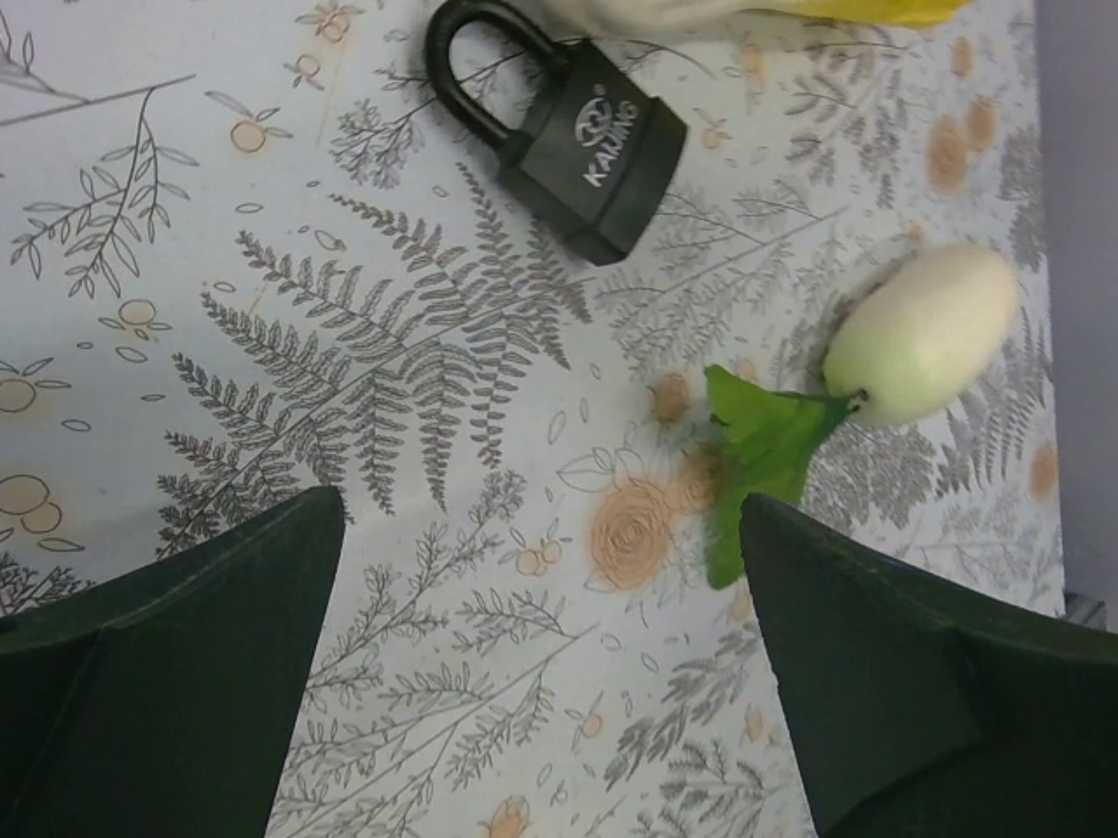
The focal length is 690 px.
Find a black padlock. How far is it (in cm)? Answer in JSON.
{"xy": [591, 157], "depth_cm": 21.5}
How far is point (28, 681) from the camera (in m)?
0.061
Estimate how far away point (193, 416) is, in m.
0.184
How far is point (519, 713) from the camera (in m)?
0.250
